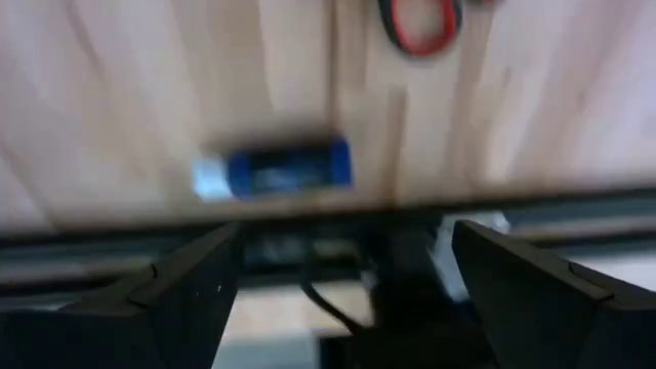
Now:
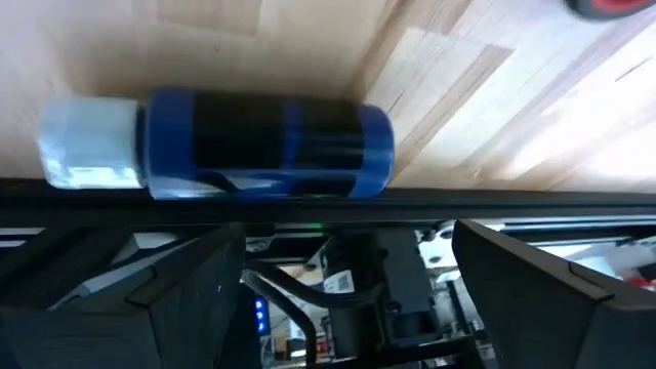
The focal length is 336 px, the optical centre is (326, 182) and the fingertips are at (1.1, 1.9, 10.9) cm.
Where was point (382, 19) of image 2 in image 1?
[327, 87]
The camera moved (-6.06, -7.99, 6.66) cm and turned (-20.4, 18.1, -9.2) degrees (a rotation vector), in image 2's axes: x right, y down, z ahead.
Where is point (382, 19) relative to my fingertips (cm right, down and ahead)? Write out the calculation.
Same point in image 1: (327, 87)
Lens distortion: small
Corrected for the turn = (327, 87) rotated by (20.4, -18.1, 9.2) degrees = (237, -81)
Disparity in x = 237 - 382 = -145 px
Pixels from centre = 237 - 326 = -89 px
Depth = (focal length * move right - pixels from centre * move ahead) / disparity = (336 * (-6.06) - (-89) * 6.66) / (-145) = (-2036.16 - (-592.74)) / (-145) = -1443.42 / (-145) = 10.0 cm
Right of the camera = (x - centre x) * depth / focal length = (382 - 326) * 10.0 / 336 = 1.7 cm
Down from the camera = (y - centre y) * depth / focal length = (19 - 182) * 10.0 / 336 = -4.9 cm
From the fingertips = (right, down, depth) - fingertips = (1.7, -4.9, 10.0) - (1.1, 1.9, 10.9) = (0.6, -6.8, -0.9) cm
Between the fingers? no
